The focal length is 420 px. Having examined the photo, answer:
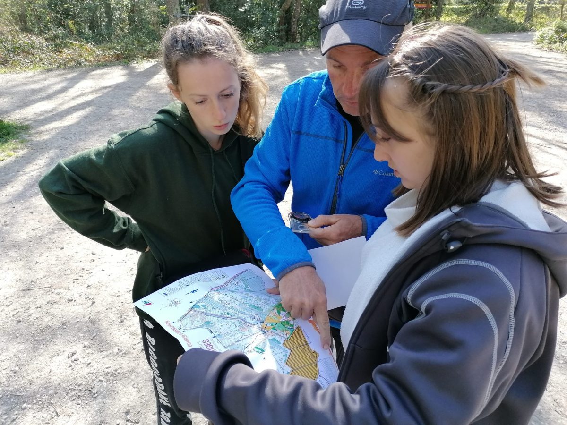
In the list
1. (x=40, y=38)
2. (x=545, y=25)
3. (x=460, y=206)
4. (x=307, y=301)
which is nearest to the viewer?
(x=460, y=206)

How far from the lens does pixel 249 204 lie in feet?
5.30

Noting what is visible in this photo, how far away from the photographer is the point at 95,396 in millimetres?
2326

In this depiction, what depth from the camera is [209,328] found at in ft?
4.21

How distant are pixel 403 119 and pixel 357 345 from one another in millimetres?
581

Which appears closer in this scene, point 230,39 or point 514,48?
point 230,39

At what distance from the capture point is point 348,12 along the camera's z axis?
4.73ft

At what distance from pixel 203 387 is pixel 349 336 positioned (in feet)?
1.43

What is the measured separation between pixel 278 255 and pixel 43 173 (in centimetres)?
445

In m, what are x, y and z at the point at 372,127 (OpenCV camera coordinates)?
(0.25, -0.24, 1.15)

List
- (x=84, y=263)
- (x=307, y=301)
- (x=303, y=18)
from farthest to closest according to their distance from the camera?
1. (x=303, y=18)
2. (x=84, y=263)
3. (x=307, y=301)

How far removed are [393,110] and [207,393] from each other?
0.80 metres

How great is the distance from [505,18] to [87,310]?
1073 inches

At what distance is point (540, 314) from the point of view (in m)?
0.86

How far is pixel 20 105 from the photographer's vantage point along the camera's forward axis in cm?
746

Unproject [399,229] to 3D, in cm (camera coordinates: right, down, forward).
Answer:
(31, 5, 112)

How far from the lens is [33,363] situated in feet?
8.25

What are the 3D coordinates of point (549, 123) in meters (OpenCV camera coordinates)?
(4.20, -1.42, 6.57)

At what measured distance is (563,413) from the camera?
7.18ft

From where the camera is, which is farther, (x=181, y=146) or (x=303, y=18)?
(x=303, y=18)

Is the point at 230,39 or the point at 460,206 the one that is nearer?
the point at 460,206

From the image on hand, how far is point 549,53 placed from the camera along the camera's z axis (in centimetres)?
1374

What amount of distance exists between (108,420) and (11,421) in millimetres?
497
